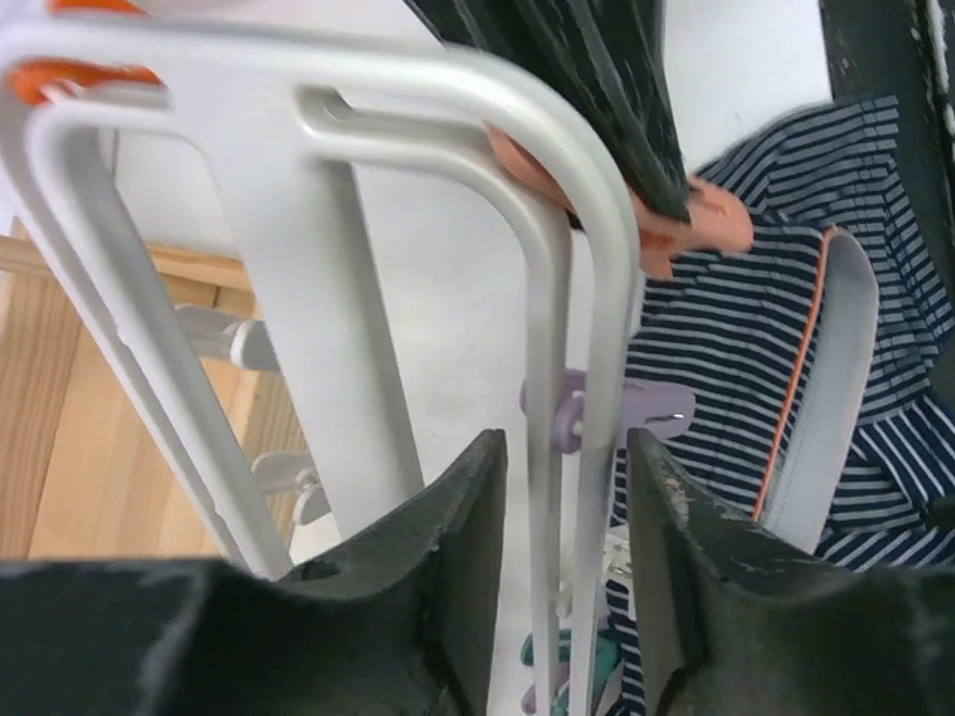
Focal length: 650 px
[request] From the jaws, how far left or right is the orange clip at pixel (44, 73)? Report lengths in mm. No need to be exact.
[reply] Best guess: 86 mm left.
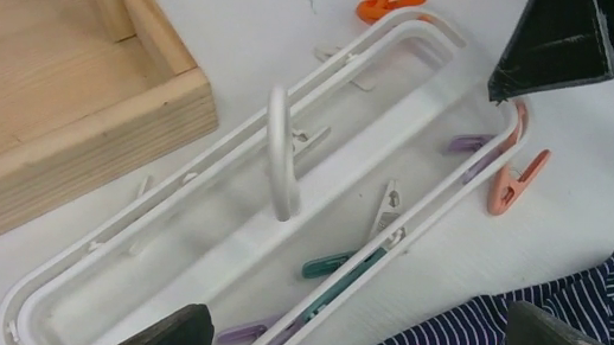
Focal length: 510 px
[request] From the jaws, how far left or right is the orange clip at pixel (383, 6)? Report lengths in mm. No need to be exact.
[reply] Best guess: 19 mm right.
